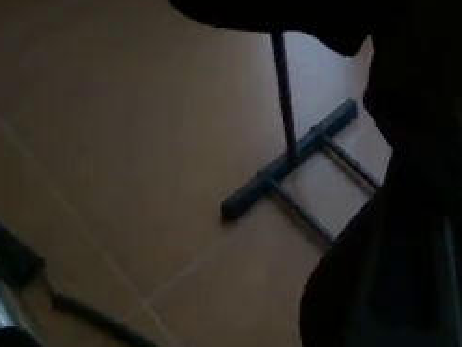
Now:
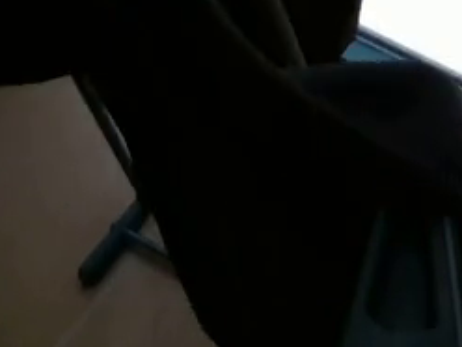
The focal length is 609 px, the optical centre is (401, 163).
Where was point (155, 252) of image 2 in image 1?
[291, 205]
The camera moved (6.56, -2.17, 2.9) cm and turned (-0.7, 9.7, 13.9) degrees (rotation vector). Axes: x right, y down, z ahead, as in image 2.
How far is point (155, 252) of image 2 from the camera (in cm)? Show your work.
Same point in image 1: (291, 205)
Lens distortion: small
Without the rotation = (291, 205) rotated by (0.7, -9.7, -13.9) degrees = (195, 238)
Parallax in x = 195 − 155 = 40 px
Pixels from centre = 195 − 401 = -206 px
Depth = (focal length × move right − pixels from centre × move ahead) / parallax = (609 × 6.56 − (-206) × 2.9) / 40 = (3995.04 − (-597.4)) / 40 = 4592.44 / 40 = 114.8 cm
